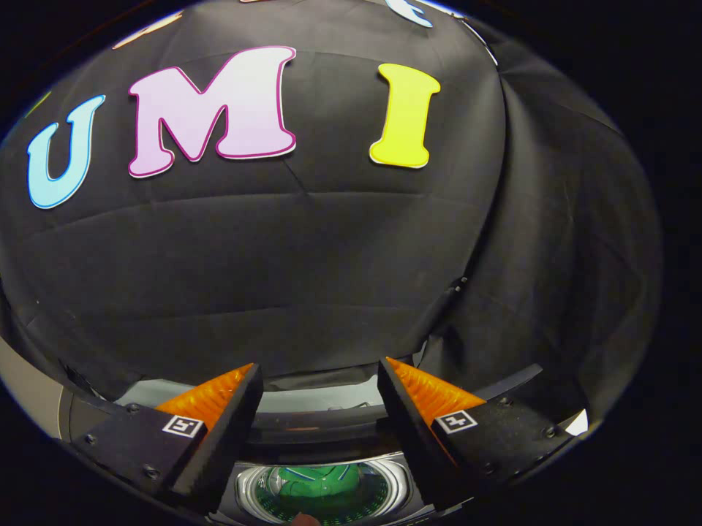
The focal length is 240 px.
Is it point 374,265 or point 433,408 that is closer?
point 433,408

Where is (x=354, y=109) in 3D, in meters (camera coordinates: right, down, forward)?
(0.020, -0.361, 0.396)

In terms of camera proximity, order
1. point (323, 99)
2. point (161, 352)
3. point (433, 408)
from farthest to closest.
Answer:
point (161, 352) > point (323, 99) > point (433, 408)

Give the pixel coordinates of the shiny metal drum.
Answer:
[248, 488]

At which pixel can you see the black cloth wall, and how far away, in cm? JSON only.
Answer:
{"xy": [300, 256], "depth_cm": 54.2}

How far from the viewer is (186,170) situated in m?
0.359

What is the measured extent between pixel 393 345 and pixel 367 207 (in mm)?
590

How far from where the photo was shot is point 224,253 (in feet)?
1.563

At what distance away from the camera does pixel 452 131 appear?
1.546ft

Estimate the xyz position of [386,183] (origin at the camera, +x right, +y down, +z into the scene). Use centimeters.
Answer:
(8.4, -20.7, 51.2)

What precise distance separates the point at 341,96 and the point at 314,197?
0.263 metres

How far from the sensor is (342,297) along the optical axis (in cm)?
63.9

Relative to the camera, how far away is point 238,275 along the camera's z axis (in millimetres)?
514

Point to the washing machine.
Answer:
[315, 427]

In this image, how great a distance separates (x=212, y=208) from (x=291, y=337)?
461 mm

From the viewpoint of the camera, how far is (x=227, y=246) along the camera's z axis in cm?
47.1

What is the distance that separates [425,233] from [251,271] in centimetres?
45.3

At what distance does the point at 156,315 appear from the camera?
0.478 metres

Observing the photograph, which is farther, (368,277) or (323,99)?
(368,277)

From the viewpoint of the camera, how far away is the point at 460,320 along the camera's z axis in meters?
0.778
